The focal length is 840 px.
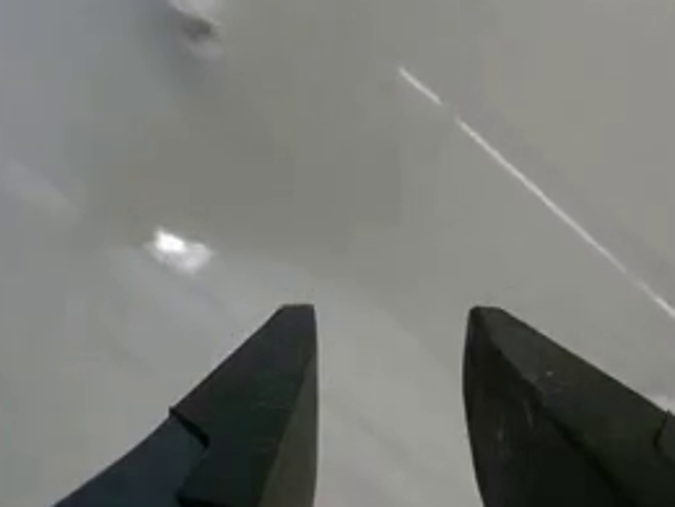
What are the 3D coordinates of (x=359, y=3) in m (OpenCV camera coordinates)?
(0.007, -0.076, 0.252)

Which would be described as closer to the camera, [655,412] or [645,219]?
[655,412]

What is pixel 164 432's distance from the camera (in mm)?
72

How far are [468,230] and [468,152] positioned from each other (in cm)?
2.5

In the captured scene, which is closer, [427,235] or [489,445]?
[489,445]

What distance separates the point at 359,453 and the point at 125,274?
0.308ft

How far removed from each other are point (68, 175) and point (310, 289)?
81mm

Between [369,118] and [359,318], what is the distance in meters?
0.063

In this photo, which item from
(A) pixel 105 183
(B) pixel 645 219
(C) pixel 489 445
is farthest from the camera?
(B) pixel 645 219

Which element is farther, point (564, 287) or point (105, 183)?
point (564, 287)

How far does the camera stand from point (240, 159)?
256 mm

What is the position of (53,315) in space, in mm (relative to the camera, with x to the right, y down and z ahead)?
(-86, 19, 257)

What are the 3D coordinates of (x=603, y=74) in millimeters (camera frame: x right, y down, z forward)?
(84, -57, 265)

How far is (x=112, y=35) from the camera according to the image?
246mm

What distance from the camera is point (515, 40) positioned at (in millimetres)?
260

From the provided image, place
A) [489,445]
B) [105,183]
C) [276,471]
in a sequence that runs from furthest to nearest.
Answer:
[105,183]
[489,445]
[276,471]

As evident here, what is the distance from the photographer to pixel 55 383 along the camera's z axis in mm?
260

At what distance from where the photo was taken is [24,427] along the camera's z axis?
262mm

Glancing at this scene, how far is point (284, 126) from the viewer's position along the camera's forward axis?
25.6 centimetres

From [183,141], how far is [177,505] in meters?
0.202

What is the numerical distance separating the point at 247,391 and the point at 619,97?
0.220 meters

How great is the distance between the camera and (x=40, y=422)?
0.262 metres

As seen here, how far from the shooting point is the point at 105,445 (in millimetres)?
265
